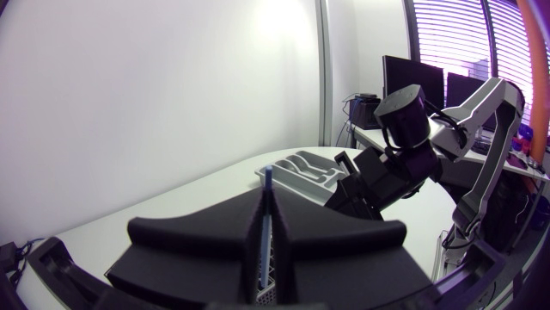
Prompt: The surface at (x=343, y=291) and the surface at (x=414, y=112): how much farther off is the second one? A rough figure will do.
Response: ~14 centimetres.

Prompt: Tell me the distance from the camera to the surface at (x=374, y=164). A rough figure will do.
Response: ~18 centimetres.

Prompt: Which one is closer to the lens, the surface at (x=402, y=123) or the surface at (x=161, y=182), in this image?
Response: The surface at (x=402, y=123).

Prompt: how far away is the surface at (x=210, y=65) from the camera in this shot
A rough figure will do.
Response: ~74 centimetres.

Prompt: Please determine how far apart the surface at (x=402, y=123) and the surface at (x=374, y=164) are. A rough figure will do.
Response: ~6 centimetres.

Prompt: Camera-to-surface at (x=185, y=47) range? A rough figure will do.
Response: ~65 centimetres.

Prompt: Length of the straight line joining the surface at (x=161, y=182) and the surface at (x=210, y=65)? A rough figure will do.
Response: ~51 centimetres.

